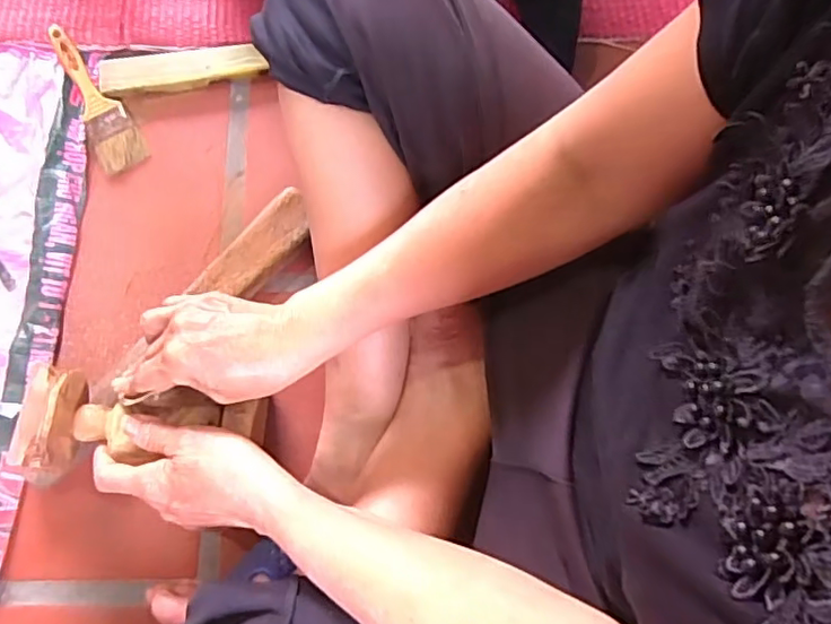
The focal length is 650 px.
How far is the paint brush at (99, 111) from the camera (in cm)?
67.1
